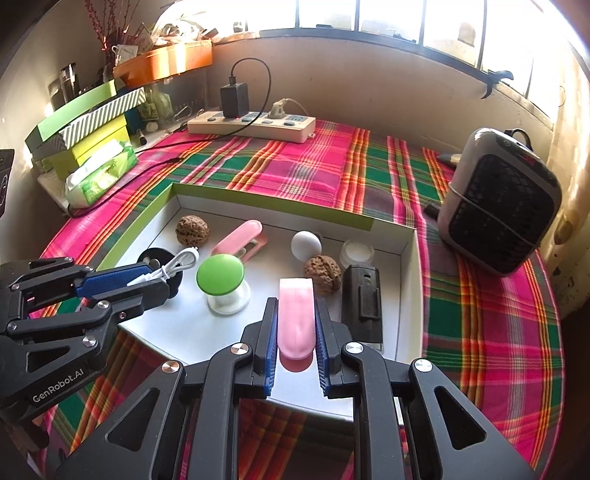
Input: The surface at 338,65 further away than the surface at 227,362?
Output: yes
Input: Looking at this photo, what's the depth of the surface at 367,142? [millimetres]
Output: 364
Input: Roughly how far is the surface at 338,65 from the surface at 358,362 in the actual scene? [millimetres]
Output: 538
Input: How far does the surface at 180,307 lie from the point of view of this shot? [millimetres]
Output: 159
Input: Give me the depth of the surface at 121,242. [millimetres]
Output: 158
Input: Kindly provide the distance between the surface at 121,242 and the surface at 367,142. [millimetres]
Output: 397
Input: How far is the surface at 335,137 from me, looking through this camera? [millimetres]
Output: 370
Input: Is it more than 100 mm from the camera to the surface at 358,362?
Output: no
